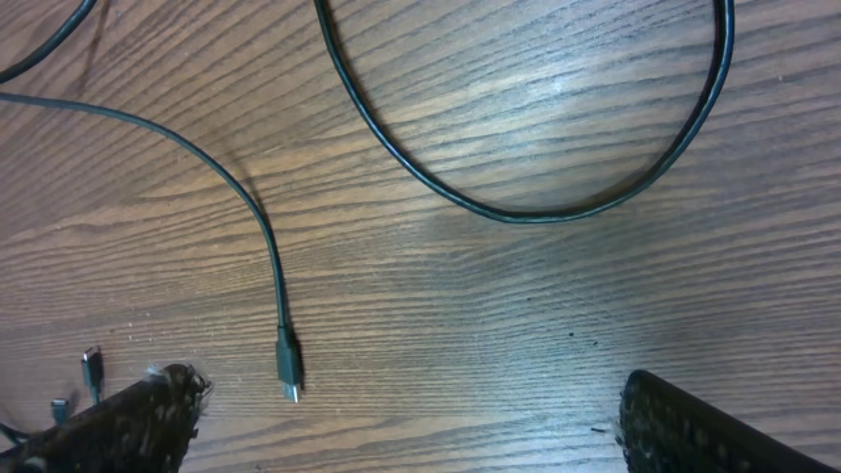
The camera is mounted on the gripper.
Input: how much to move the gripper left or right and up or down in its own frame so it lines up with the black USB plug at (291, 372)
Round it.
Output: left: 8cm and down: 11cm
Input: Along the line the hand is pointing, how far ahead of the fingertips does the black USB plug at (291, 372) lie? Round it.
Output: 13cm
